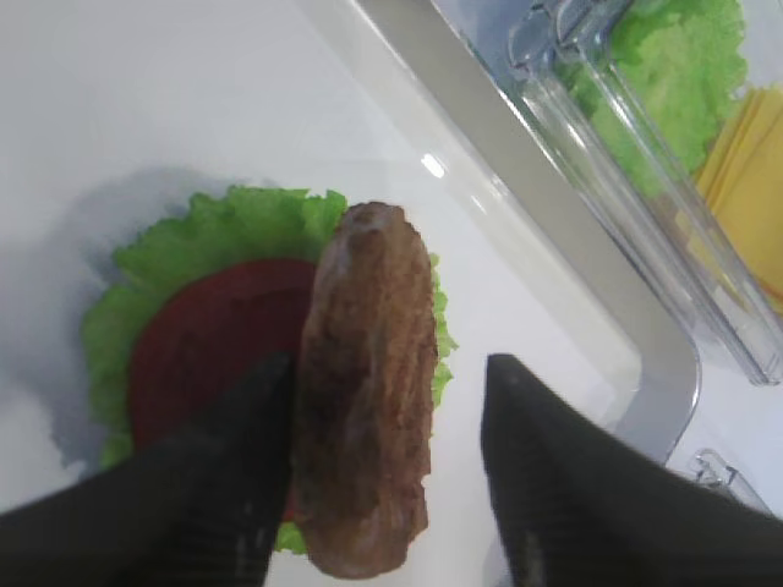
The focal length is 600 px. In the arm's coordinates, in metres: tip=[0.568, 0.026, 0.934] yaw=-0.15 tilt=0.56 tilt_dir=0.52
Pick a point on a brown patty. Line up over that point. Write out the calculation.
Brown patty: at (368, 357)
Spot straight below the gripper: (392, 397)
Offset right in the picture ≈ -0.010 m
Offset up in the picture ≈ 0.011 m
Picture right, in the arm's axes = (cos(yaw), sin(yaw)) = (cos(-0.15), sin(-0.15)) = (0.989, -0.149)
Picture up, in the arm's axes = (-sin(yaw), cos(yaw)) = (0.149, 0.989)
Move = offset right * picture right + offset up * picture up = -0.010 * (0.989, -0.149) + 0.011 * (0.149, 0.989) = (-0.008, 0.012) m
Target = tip + move = (0.568, 0.026) + (-0.008, 0.012) = (0.560, 0.038) m
Length of the move = sqrt((-0.008)^2 + 0.012^2) = 0.014 m
Lined up already (within 0.02 m)? 0.014 < 0.02, so yes
